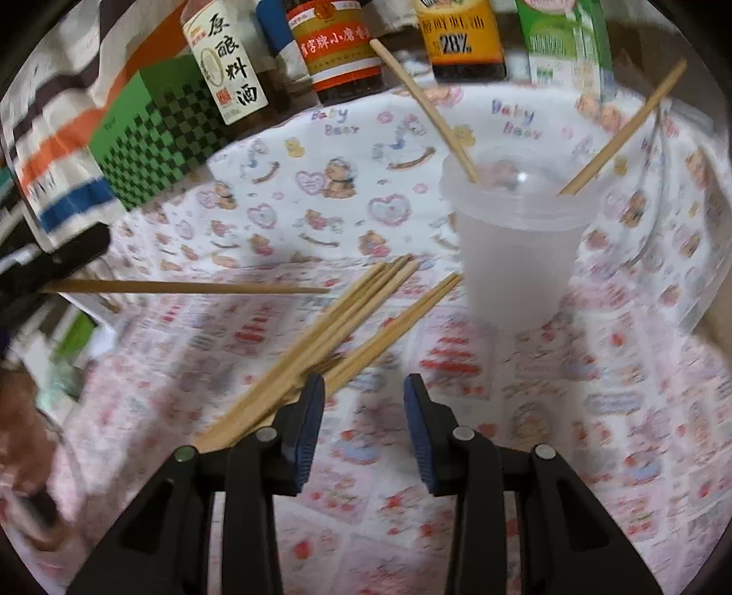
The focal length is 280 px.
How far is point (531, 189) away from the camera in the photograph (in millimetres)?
163

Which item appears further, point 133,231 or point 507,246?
point 133,231

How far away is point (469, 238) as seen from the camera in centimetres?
14.4

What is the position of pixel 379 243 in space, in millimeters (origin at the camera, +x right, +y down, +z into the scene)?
(14, -61, 257)

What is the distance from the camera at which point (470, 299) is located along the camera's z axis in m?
0.19

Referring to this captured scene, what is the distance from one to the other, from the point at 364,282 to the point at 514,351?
0.14 m

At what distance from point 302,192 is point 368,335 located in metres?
0.14

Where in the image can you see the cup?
(517, 256)

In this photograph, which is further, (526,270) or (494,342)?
(494,342)

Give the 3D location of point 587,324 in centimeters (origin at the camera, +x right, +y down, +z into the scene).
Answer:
(16.0, 1.1, 15.4)

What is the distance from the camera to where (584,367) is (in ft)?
0.44

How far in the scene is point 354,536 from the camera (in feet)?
0.36

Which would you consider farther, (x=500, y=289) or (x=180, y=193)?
(x=180, y=193)

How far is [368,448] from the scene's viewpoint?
14.6 centimetres

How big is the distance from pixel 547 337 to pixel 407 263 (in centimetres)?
13.5

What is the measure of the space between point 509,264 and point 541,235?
1.13 inches

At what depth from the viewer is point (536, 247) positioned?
0.378 ft

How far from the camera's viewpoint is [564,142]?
0.13m
